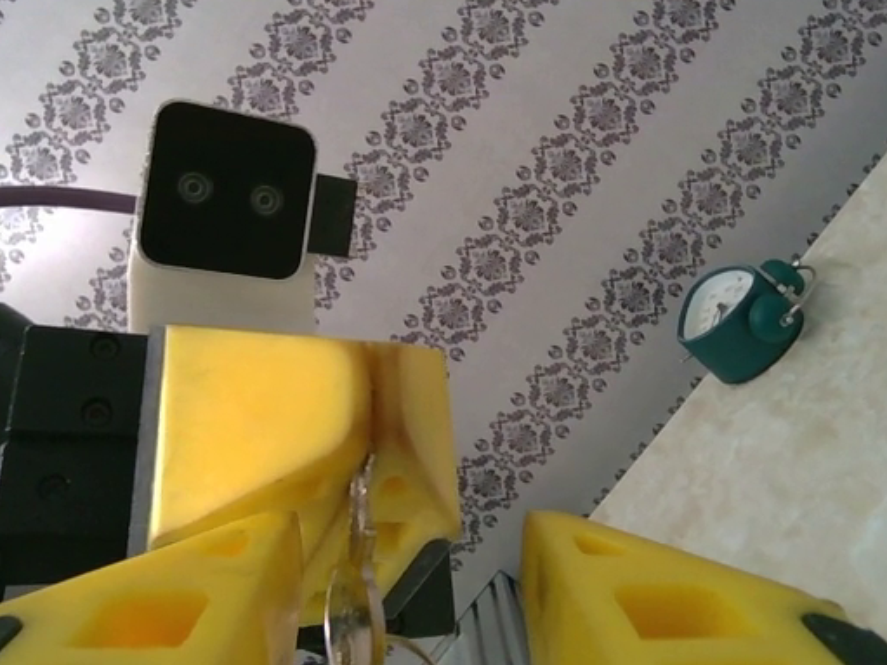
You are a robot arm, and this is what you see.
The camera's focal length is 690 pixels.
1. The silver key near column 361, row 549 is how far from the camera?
96 mm
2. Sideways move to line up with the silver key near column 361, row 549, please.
left: 7 mm
